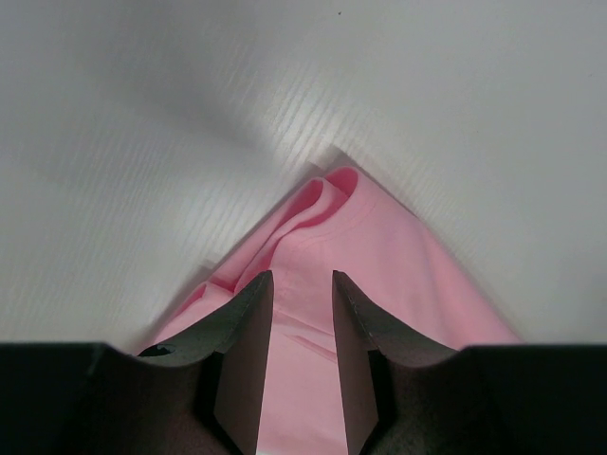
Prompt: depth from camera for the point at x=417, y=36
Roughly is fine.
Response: The point at x=417, y=36 sits about 7 in away.

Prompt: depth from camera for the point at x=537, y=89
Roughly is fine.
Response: The point at x=537, y=89 sits about 8 in away.

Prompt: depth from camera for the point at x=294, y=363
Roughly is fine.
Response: The point at x=294, y=363 sits about 11 in away.

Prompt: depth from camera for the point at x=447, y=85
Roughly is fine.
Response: The point at x=447, y=85 sits about 8 in away.

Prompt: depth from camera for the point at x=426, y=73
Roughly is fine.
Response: The point at x=426, y=73 sits about 7 in away.

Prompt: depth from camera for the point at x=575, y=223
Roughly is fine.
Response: The point at x=575, y=223 sits about 10 in away.

